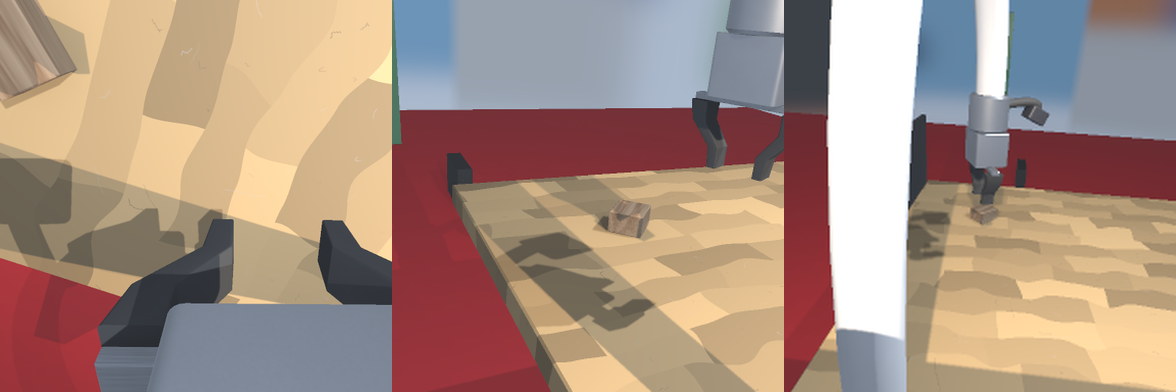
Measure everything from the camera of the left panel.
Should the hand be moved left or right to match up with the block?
left
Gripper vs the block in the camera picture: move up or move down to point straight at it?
up
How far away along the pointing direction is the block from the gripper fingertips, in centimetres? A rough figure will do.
10
